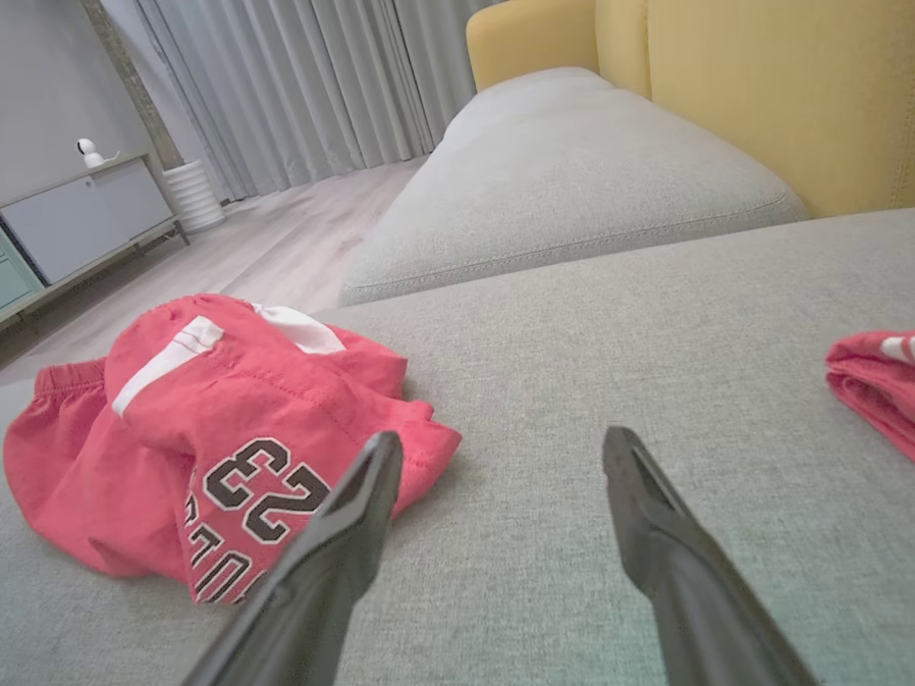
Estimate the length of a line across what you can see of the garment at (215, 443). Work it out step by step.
Actual size ≈ 18.1 cm
Edges: (44, 538), (389, 348)
Size in the image = √((389 − 44)² + (538 − 348)²) = 394 px
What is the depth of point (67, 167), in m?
2.353
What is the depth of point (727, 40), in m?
0.750
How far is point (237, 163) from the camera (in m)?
3.487
